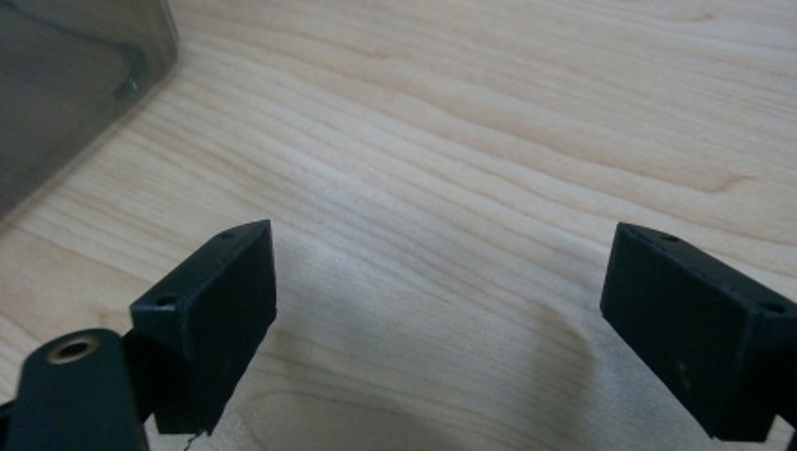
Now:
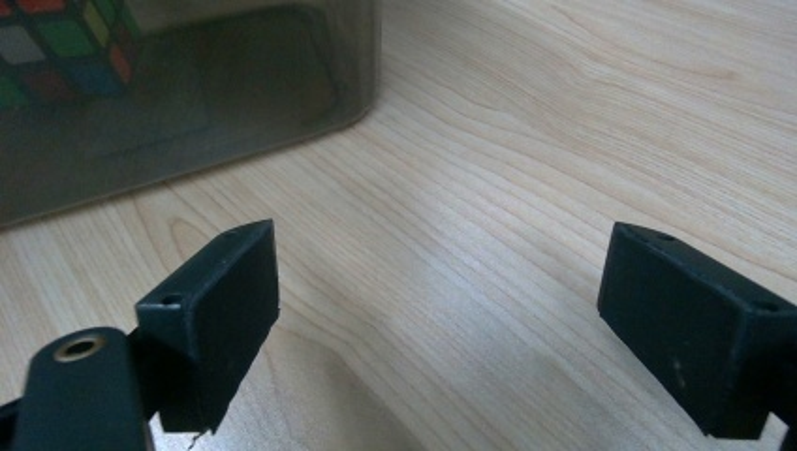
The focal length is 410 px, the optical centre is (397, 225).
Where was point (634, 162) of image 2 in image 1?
out of view
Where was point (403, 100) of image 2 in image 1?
out of view
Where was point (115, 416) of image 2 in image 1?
on the gripper
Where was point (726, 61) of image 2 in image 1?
out of view
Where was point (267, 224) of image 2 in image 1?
on the gripper
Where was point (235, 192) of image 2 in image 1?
out of view
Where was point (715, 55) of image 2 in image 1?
out of view
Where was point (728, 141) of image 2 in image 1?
out of view
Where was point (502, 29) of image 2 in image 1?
out of view
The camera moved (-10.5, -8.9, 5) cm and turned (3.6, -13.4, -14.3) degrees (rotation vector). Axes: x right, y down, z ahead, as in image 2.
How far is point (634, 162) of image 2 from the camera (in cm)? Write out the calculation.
Match in image 1: out of view, so can't triangulate
Depth ≈ 16.0 cm
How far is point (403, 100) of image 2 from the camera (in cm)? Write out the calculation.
Match in image 1: out of view, so can't triangulate
Depth ≈ 18.7 cm
